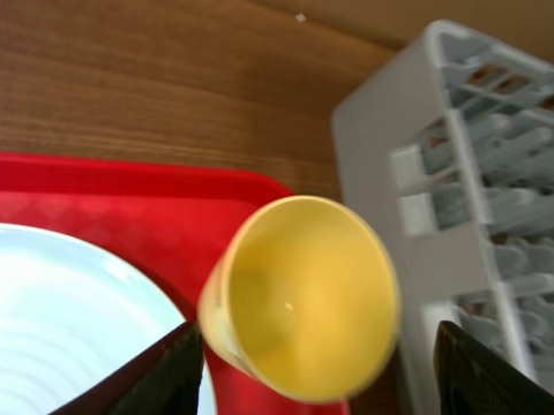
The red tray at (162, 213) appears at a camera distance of 0.205 metres.
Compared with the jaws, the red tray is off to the left.
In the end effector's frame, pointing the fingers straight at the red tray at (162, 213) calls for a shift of 0.088 metres left and 0.021 metres down.
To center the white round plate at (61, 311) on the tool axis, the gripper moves 0.115 metres left and 0.042 metres down.
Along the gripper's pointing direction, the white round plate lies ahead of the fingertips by 0.057 metres.
